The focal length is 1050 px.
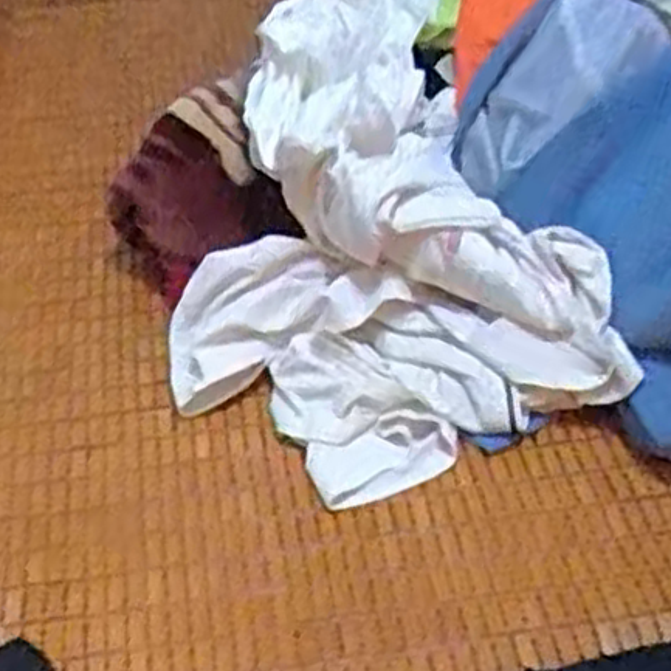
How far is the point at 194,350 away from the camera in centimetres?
86.3

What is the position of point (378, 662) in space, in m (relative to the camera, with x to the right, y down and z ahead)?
(0.028, 0.213, 0.680)

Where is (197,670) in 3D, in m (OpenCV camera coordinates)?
(-0.089, 0.217, 0.676)

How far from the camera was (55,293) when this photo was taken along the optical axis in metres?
0.98

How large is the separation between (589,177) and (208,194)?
342 mm

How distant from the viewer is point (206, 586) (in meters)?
0.73

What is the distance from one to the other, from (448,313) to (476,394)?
72mm

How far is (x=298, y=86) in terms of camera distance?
3.000 ft

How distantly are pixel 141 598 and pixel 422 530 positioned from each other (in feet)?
0.68

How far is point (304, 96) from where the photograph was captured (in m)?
0.91

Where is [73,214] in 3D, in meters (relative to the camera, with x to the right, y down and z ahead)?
(-0.266, -0.123, 1.074)

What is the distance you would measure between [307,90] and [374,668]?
49.1cm

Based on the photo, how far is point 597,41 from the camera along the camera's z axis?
92.7 centimetres

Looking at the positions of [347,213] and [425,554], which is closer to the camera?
[425,554]

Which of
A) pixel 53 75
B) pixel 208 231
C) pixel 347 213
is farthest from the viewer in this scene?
pixel 53 75

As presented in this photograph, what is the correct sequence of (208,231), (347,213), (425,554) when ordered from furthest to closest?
(208,231) > (347,213) > (425,554)

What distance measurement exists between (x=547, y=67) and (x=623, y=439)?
13.10 inches

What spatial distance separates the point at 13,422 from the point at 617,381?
1.588 feet

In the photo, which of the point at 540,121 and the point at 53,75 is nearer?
the point at 540,121

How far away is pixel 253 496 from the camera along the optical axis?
79.0cm

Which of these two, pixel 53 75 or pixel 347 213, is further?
pixel 53 75

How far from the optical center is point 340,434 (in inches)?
32.56

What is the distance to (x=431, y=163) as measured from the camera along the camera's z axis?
897mm
